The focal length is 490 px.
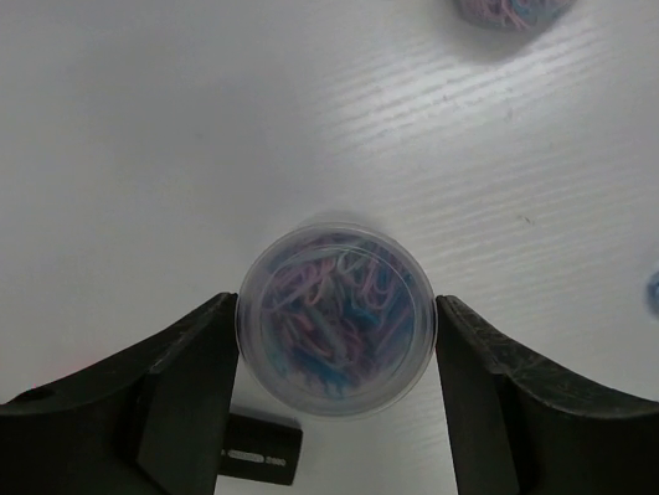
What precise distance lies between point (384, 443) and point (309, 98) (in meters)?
0.147

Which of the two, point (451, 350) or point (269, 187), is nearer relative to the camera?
point (451, 350)

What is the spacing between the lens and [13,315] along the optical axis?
21.5 cm

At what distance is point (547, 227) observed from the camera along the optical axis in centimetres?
19.2

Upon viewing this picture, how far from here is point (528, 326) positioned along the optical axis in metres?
0.195

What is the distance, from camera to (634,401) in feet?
0.213

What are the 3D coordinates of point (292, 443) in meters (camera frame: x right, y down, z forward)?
(-0.015, 0.081, 0.200)

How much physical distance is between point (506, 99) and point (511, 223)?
0.163 ft

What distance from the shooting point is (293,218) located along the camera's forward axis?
0.201 metres

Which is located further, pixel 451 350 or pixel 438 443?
pixel 438 443

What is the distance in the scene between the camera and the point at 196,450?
109mm

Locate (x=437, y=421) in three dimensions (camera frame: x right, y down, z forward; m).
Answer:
(0.046, 0.073, 0.201)

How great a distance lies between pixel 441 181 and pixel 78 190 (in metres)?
0.151

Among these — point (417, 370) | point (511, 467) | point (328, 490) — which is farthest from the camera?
point (328, 490)

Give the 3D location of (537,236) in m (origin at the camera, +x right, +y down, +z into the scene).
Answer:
(0.085, -0.005, 0.193)

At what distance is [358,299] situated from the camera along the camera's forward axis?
0.153m

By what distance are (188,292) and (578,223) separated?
164 mm

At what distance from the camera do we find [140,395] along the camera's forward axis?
83mm

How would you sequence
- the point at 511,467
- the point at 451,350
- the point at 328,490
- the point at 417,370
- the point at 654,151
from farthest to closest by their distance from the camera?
1. the point at 328,490
2. the point at 654,151
3. the point at 417,370
4. the point at 451,350
5. the point at 511,467

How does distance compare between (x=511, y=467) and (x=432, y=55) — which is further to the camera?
(x=432, y=55)

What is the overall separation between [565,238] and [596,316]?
35 millimetres

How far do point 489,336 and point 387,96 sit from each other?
0.123 m

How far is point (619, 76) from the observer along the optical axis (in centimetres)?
18.6
